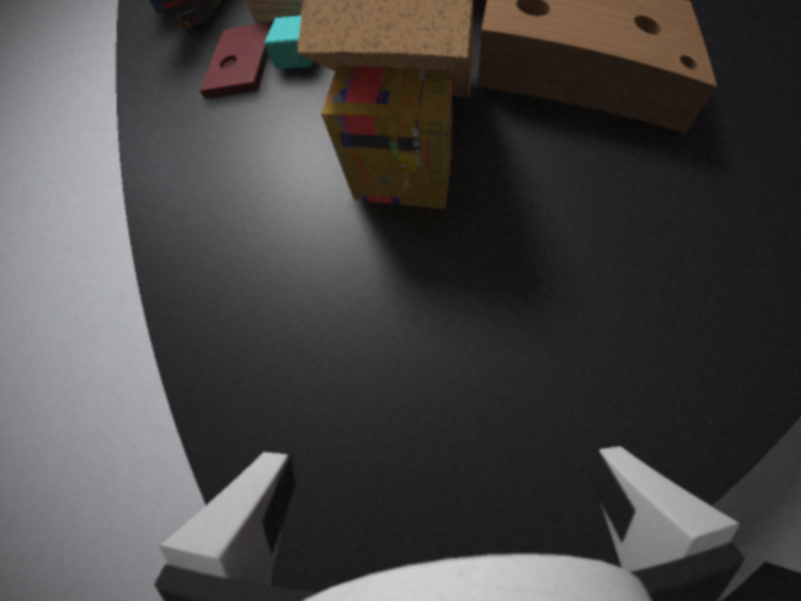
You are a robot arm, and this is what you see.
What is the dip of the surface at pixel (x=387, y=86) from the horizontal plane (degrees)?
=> 0
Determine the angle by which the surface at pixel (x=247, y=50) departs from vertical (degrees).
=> 90
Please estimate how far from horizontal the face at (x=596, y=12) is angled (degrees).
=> 0
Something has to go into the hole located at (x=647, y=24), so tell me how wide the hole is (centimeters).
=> 2.2
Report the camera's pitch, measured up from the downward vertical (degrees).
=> 16
